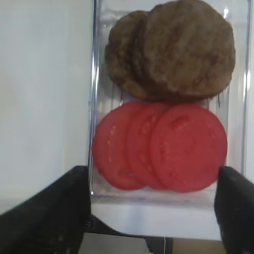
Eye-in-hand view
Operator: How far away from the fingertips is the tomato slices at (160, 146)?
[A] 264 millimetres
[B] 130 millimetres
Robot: B
